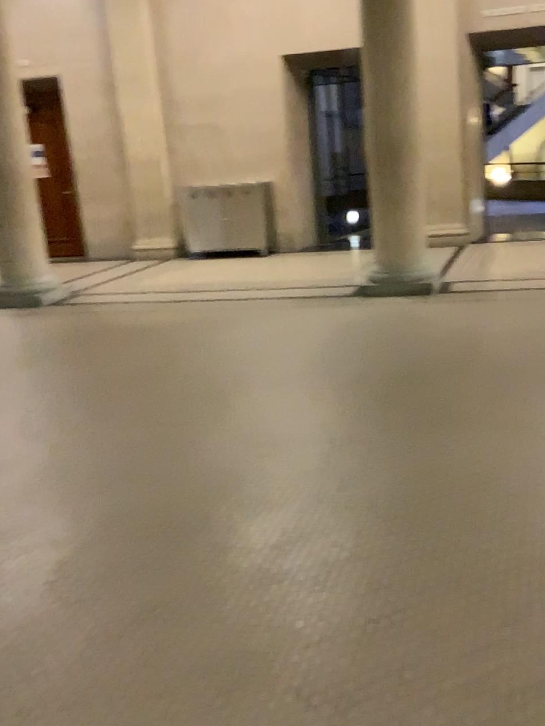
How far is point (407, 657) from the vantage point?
108 inches

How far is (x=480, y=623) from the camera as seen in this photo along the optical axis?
2888 millimetres

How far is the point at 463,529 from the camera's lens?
3585 mm

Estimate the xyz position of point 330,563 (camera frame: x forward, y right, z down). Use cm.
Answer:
(340, 22, 75)

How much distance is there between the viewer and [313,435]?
488 cm

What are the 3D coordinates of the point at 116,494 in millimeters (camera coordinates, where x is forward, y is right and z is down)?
(4289, -720, 616)

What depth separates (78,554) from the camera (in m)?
3.69

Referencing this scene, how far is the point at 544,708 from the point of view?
2.43 metres

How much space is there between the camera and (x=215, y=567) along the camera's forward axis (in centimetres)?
346

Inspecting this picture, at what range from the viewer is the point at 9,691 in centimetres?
278

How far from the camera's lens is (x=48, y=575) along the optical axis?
3.52 metres

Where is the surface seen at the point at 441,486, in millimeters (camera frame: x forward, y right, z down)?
(4029, 753, 552)
